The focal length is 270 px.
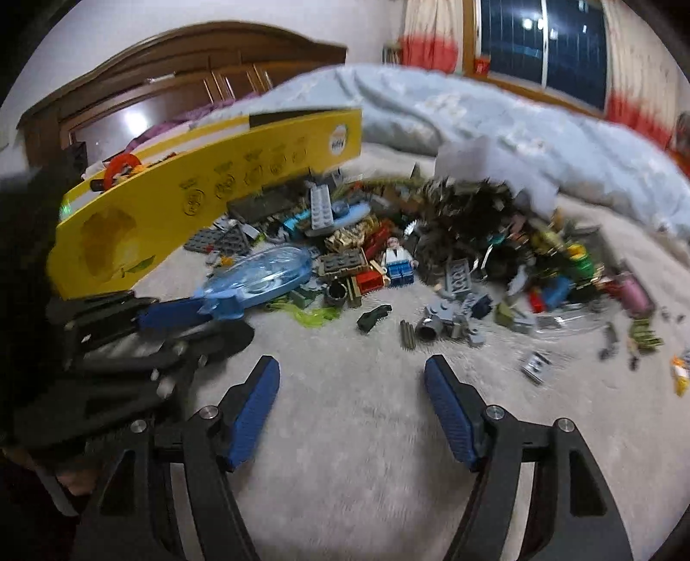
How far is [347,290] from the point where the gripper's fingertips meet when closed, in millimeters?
45

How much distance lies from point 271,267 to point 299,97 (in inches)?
30.81

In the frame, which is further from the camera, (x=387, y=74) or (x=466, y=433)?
(x=387, y=74)

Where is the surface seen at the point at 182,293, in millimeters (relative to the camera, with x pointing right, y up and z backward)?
(-128, -3, -171)

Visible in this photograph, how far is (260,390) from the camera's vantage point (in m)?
0.094

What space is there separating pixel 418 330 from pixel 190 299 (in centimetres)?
14.0

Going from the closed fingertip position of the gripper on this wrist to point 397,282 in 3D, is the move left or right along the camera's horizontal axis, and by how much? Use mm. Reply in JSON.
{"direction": "right", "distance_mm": 29}

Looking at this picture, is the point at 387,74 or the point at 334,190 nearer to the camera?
the point at 334,190

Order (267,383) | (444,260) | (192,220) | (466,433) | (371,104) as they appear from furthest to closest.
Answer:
(371,104)
(192,220)
(444,260)
(267,383)
(466,433)

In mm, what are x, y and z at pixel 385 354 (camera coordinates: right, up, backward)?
(18, -34, -132)

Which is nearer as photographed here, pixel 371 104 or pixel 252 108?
pixel 371 104

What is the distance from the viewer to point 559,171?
0.330m

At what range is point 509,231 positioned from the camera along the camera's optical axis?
0.545 ft

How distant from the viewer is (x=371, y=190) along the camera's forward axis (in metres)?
0.221

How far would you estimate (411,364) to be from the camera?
127 mm

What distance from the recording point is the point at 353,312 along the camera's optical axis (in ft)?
0.506

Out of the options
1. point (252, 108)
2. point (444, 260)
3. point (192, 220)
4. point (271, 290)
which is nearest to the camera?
point (271, 290)

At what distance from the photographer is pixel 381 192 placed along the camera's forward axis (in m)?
0.215

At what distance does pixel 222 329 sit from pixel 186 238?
0.151 metres

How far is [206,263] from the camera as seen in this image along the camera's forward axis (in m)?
0.195

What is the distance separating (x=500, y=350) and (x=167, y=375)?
0.166 meters

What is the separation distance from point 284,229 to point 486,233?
160 mm

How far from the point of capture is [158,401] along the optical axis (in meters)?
0.070

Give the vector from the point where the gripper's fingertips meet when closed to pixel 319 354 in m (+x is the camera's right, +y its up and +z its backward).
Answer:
(-0.017, 0.002, -0.005)

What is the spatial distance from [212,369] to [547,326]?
0.204 meters

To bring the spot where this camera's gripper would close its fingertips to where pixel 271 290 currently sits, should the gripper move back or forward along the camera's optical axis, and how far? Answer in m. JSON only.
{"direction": "forward", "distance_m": 0.024}

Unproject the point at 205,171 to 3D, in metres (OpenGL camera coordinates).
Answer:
(-0.138, 0.112, -0.206)
